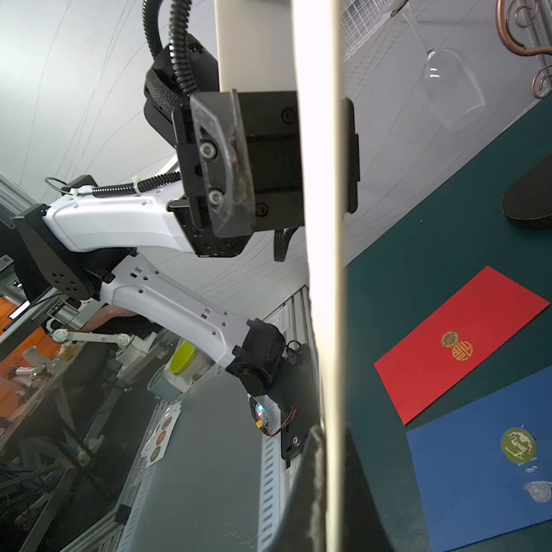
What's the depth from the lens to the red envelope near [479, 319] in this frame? 40.8 cm
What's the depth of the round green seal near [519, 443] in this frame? 29.3 cm
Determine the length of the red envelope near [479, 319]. 21.7 cm
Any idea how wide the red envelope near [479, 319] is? 9.8 cm
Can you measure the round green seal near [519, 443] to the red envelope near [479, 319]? 15.0 cm
